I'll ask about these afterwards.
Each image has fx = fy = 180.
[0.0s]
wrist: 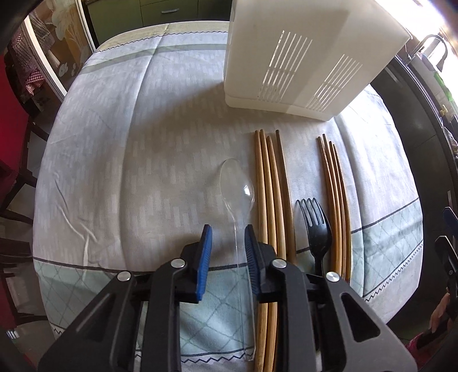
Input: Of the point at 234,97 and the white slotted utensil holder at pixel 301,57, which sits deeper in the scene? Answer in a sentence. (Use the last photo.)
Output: Of the point at 234,97 and the white slotted utensil holder at pixel 301,57, the one farther from the camera is the point at 234,97.
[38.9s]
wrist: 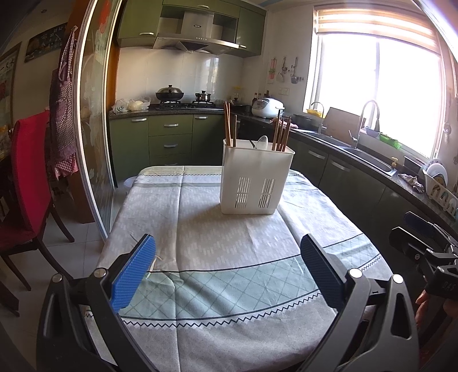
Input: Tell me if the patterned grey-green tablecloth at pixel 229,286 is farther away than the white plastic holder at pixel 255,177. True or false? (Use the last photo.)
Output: false
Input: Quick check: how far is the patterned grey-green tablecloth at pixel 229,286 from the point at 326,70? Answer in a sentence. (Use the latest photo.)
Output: A string stretched from the patterned grey-green tablecloth at pixel 229,286 to the point at 326,70 would measure 2008 millimetres.
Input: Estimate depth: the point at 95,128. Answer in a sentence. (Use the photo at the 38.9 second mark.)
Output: The camera sees the point at 95,128 at a depth of 939 millimetres.
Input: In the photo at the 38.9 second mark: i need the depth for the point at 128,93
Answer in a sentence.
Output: From the lens, the point at 128,93 is about 1657 millimetres away.
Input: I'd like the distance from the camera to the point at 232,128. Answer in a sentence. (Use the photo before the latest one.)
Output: The point at 232,128 is at a depth of 160 millimetres.
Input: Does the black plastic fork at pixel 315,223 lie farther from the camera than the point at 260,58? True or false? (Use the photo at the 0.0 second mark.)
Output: true
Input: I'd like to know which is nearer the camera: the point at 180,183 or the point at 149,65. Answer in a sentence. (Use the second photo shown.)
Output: Looking at the point at 180,183 and the point at 149,65, the camera sits closer to the point at 180,183.
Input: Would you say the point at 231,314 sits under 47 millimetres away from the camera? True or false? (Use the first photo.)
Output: false
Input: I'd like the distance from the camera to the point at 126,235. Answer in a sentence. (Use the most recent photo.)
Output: The z-distance from the camera to the point at 126,235 is 297 millimetres.
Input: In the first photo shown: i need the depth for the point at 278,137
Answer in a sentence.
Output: The depth at the point at 278,137 is 159 millimetres.
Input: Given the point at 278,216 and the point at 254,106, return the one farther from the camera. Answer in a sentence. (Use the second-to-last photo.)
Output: Of the point at 278,216 and the point at 254,106, the more remote from the camera is the point at 254,106.
